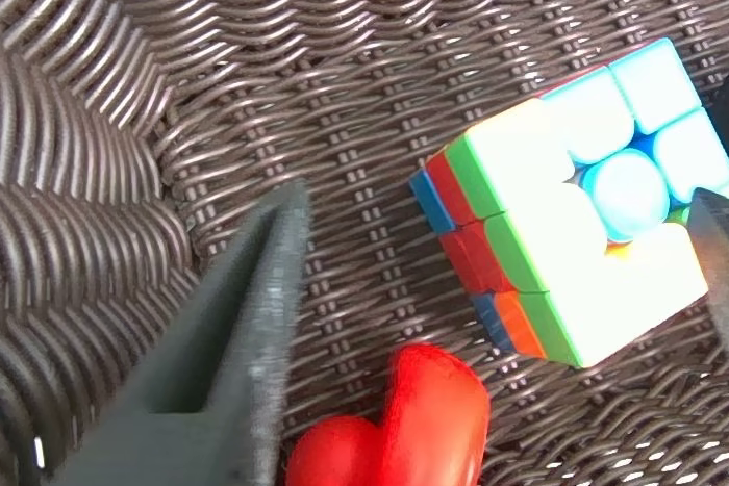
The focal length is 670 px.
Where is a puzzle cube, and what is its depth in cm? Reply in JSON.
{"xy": [558, 186], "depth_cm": 14.4}
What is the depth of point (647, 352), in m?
0.211
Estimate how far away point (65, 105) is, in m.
0.139
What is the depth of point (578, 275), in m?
0.144
